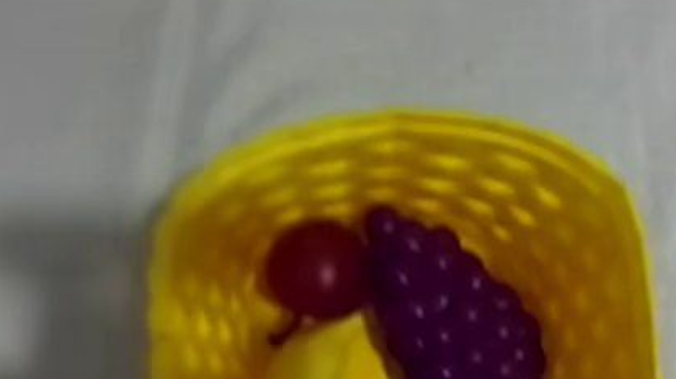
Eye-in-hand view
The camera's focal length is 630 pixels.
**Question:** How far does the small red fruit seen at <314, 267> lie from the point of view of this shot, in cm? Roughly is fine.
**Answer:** 30

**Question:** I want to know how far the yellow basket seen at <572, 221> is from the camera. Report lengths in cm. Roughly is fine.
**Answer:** 25

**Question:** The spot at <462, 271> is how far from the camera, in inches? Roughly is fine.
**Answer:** 12

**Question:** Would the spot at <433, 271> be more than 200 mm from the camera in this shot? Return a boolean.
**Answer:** true

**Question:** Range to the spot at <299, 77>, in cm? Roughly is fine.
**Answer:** 37

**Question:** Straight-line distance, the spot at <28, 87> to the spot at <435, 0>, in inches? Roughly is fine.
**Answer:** 11

